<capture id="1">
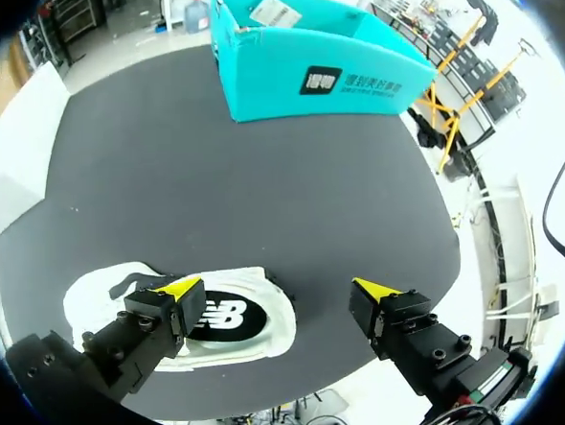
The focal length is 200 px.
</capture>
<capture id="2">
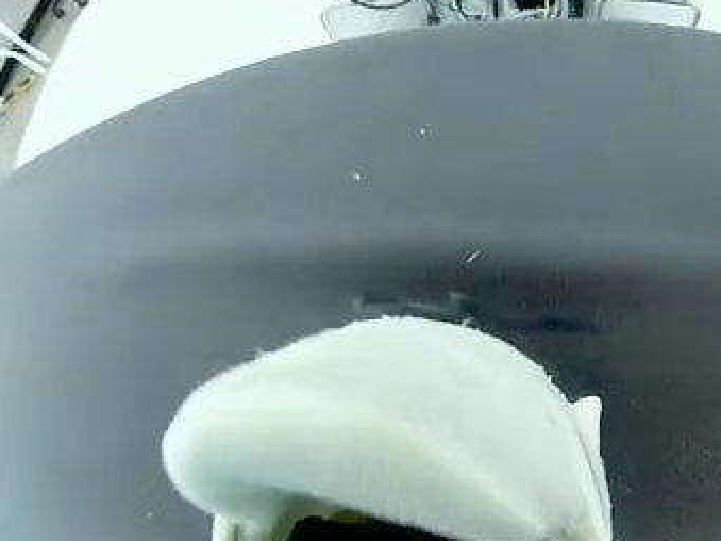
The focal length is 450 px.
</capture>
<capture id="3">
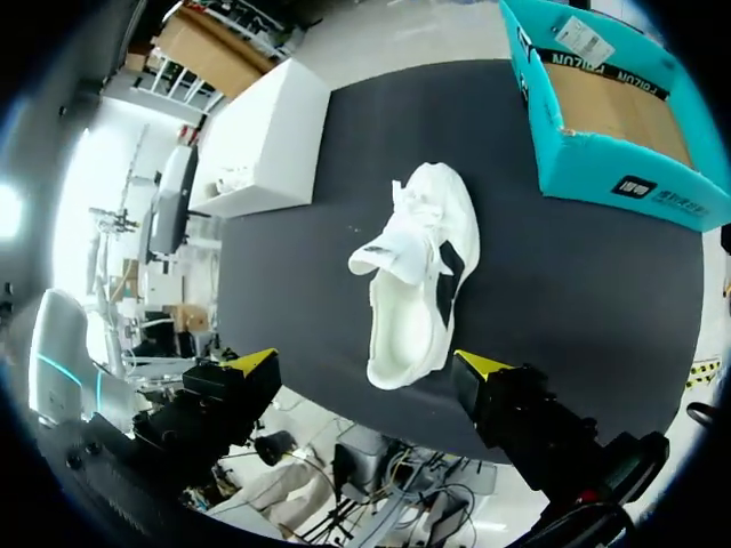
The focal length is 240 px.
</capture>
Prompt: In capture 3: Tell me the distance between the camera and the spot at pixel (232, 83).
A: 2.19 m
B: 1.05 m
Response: A

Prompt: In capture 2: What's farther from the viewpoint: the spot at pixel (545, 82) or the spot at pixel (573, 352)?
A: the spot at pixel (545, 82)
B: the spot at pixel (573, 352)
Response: A

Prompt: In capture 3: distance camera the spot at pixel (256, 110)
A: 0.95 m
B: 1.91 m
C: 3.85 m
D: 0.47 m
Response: D

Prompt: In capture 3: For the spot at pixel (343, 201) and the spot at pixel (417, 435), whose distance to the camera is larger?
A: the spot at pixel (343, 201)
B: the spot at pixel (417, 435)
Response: A

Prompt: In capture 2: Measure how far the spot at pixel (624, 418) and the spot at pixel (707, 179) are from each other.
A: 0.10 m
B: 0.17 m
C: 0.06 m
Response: A

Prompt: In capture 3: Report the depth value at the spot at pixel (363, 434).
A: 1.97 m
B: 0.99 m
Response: B

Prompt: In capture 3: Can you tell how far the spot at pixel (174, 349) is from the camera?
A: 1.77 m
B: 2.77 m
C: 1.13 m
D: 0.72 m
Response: B

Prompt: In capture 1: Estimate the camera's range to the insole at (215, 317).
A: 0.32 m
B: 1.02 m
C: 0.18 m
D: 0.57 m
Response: C

